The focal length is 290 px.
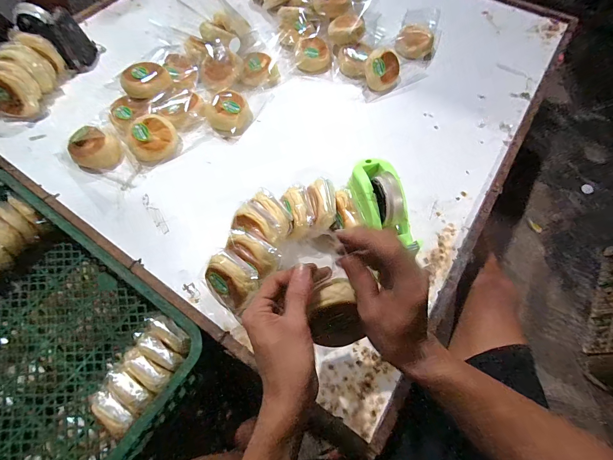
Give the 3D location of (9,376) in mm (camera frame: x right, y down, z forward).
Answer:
(-577, 286, 561)

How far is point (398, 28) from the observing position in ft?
2.685

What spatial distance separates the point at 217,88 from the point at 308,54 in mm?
241

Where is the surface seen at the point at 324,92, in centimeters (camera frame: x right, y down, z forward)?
(4.4, -33.8, 70.9)

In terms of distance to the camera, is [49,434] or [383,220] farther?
[49,434]

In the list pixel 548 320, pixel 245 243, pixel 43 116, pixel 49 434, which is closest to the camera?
pixel 245 243

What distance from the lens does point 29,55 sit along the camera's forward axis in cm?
65.3

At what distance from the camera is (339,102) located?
2.308ft

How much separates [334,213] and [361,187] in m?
0.059

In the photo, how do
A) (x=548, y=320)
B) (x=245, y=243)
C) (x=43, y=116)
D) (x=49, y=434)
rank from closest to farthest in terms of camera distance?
(x=245, y=243), (x=49, y=434), (x=43, y=116), (x=548, y=320)

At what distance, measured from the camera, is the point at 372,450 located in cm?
38.9

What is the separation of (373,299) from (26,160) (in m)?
0.763

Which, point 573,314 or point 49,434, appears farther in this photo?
point 573,314

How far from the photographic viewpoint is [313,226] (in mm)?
474

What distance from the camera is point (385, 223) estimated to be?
0.450m

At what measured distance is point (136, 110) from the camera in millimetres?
649

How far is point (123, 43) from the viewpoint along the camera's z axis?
2.567 ft

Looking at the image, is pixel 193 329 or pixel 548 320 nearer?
pixel 193 329

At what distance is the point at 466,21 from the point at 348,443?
1121 millimetres

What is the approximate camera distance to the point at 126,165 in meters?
0.587

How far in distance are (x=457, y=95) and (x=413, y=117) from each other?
0.155 meters

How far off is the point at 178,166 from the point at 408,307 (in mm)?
543

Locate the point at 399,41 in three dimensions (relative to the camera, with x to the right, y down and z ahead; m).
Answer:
(0.246, -0.497, 0.759)
